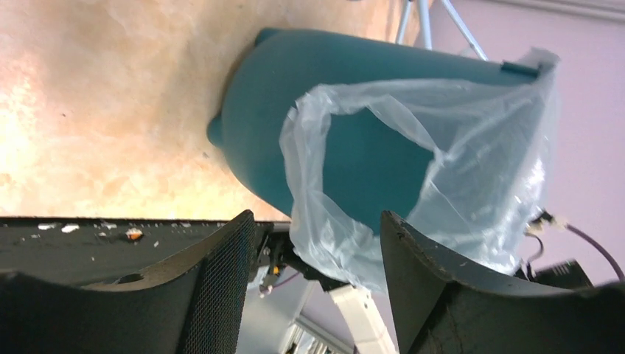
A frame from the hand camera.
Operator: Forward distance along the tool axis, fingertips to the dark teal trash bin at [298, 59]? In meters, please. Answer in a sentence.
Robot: Along the tool axis, the dark teal trash bin at [298, 59] sits beyond the tool tip by 0.184 meters.
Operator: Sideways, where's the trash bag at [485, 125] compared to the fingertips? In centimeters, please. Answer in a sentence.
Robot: Centering the tool tip on the trash bag at [485, 125] calls for a sideways translation of 10.4 centimeters right.
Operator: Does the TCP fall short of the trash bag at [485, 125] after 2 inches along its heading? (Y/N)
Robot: Y.
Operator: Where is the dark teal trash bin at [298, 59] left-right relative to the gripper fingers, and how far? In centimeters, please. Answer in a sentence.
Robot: Centering the tool tip on the dark teal trash bin at [298, 59] calls for a sideways translation of 1.8 centimeters left.
